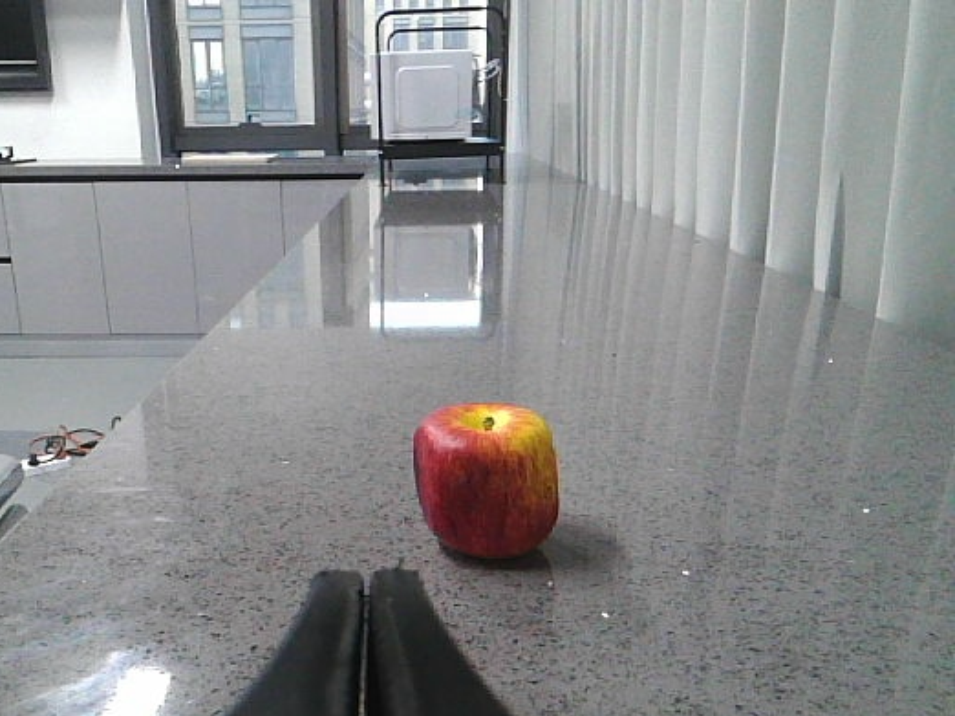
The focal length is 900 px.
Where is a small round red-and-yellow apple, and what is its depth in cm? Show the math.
Pixel: (485, 456)
Endpoints: (485, 403), (485, 557)
Apparent span = 557 − 403 = 154 px
Actual span ≈ 7.5 cm
Distance from the camera = focal length × actual span ÷ apparent span = 900 × 7.5 ÷ 154 = 43.8 cm
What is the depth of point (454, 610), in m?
0.388
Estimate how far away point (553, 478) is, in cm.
41.7
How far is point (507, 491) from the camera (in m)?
0.407
